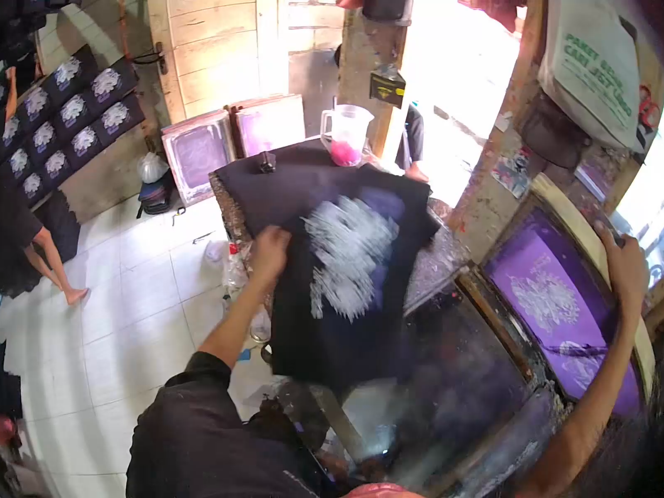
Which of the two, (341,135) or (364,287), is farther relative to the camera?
(341,135)

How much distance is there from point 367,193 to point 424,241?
281mm

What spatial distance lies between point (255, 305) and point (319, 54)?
1911 mm

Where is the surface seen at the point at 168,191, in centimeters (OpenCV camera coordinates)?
(-110.9, -39.4, 145.0)

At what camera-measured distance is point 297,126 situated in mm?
1594

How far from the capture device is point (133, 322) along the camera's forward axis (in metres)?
0.967

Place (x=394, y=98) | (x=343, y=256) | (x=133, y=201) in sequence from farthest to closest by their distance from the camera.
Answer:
(x=133, y=201) → (x=394, y=98) → (x=343, y=256)

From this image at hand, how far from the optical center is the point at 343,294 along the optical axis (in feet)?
1.761

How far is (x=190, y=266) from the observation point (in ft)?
4.092

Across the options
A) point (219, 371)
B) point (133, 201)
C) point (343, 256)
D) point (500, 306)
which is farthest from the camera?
point (133, 201)

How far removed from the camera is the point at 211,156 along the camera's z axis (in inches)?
57.29

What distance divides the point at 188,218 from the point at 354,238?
1338mm

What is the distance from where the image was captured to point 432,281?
67.3cm

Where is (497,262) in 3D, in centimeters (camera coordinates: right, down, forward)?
(39.4, 3.2, 51.5)

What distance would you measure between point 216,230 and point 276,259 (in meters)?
1.080

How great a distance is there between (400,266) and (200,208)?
4.587ft

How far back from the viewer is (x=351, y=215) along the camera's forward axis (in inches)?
21.74

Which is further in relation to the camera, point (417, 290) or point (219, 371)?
point (417, 290)

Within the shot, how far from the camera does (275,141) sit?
1540 mm

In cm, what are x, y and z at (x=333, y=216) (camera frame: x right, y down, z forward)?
(0.3, -7.1, 55.0)

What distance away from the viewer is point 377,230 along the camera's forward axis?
56.7cm

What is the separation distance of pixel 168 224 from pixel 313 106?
1397mm
